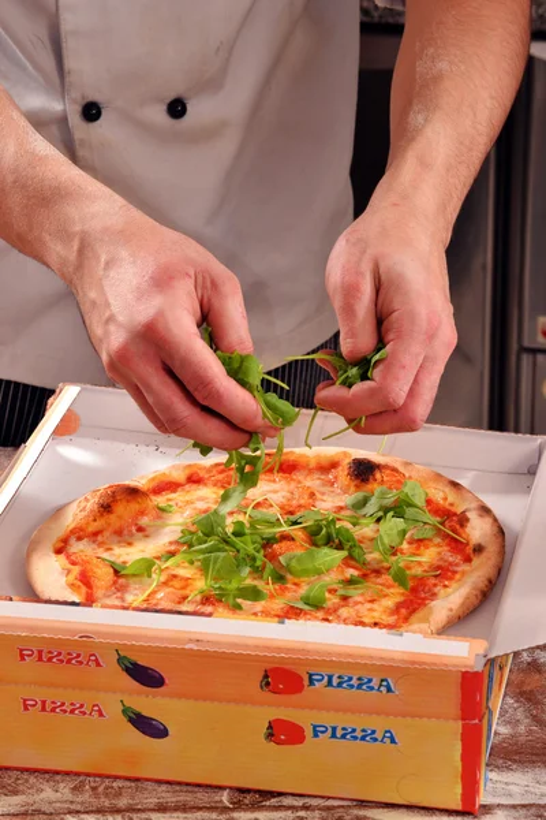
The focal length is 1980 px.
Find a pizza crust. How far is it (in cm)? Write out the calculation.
Pixel: (419, 623)
Edge pixels: (38, 529), (501, 541)
Size in the image = √((501 − 38)² + (541 − 529)²) = 463 px
Physical size ≈ 28.9 cm
Depth = focal length × physical size / size in the image = 1980 × 28.9 / 463 = 123.6 cm
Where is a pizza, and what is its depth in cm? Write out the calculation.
Pixel: (280, 545)
Edge pixels: (30, 545), (501, 541)
Size in the image = √((501 − 30)² + (545 − 541)²) = 471 px
Physical size ≈ 29.6 cm
Depth = focal length × physical size / size in the image = 1980 × 29.6 / 471 = 124.4 cm
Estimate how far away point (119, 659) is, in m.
1.053
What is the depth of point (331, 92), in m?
1.575
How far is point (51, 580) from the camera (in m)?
1.216
